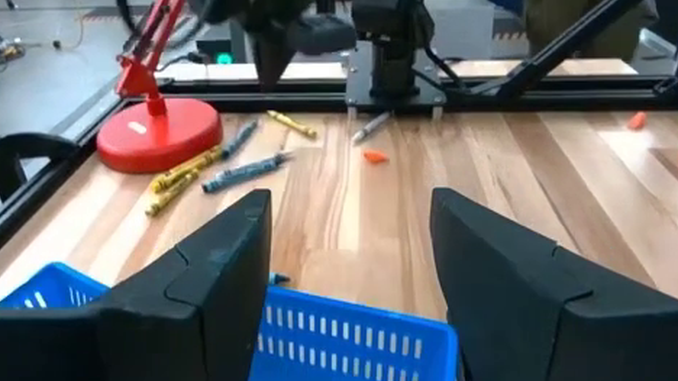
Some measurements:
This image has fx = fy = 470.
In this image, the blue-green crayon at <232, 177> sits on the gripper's left.
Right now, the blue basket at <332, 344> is 20.8 centimetres from the gripper tips.
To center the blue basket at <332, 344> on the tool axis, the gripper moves 0.2 centimetres right and 16.4 centimetres down.
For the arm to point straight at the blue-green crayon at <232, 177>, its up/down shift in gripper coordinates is 15.9 centimetres down.
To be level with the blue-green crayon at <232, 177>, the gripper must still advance 35.2 centimetres.
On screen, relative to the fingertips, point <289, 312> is lower.
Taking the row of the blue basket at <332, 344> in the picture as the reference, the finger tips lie above it.
